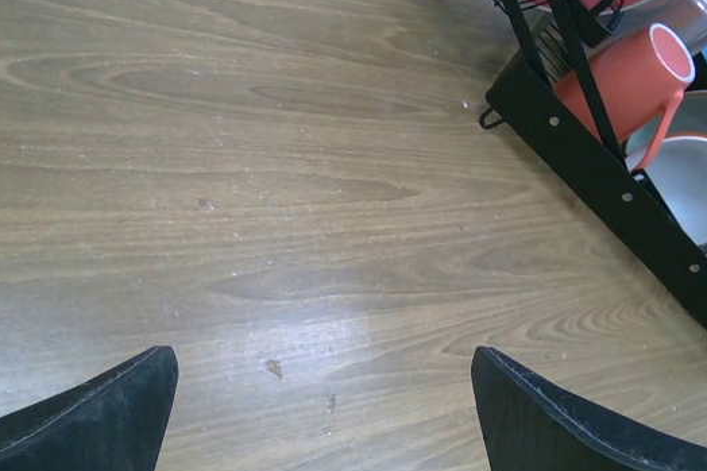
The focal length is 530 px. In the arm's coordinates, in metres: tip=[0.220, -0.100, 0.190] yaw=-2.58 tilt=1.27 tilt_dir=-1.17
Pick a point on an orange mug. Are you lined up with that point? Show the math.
Orange mug: pixel (642, 73)
Spot straight below the gripper: (193, 426)
Error right in the image ≈ 0.309 m
Error up in the image ≈ 0.281 m
Image right, in the arm's axes = (cos(yaw), sin(yaw)) = (cos(-2.58), sin(-2.58)) = (-0.846, -0.533)
Image up, in the arm's axes = (-sin(yaw), cos(yaw)) = (0.533, -0.846)
Move = error right × image right + error up × image up = 0.309 × (-0.846, -0.533) + 0.281 × (0.533, -0.846) = (-0.112, -0.402) m
Goal = tip + move = (0.220, -0.100) + (-0.112, -0.402) = (0.108, -0.502) m
Length of the move = √((-0.112)² + (-0.402)²) = 0.417 m
Lined up (within 0.02 m)? 0.417 ≥ 0.02, so no
